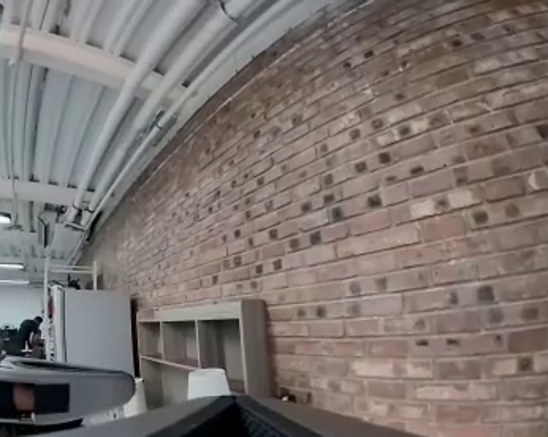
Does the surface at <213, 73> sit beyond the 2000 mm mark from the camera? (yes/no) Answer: no
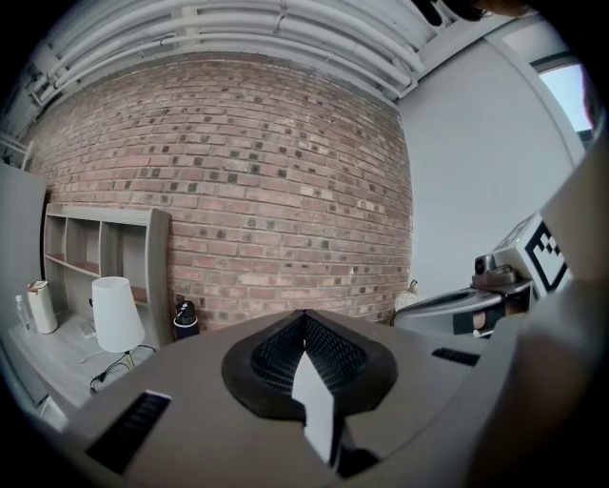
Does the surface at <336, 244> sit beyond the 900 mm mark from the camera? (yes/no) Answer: no
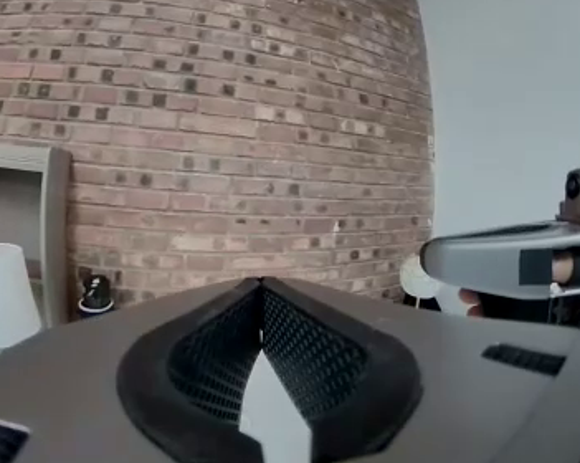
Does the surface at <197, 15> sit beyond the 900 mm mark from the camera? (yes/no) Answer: no
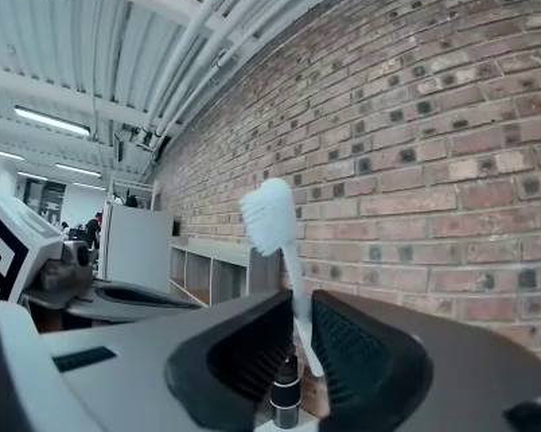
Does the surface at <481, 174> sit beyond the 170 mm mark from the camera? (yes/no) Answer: yes
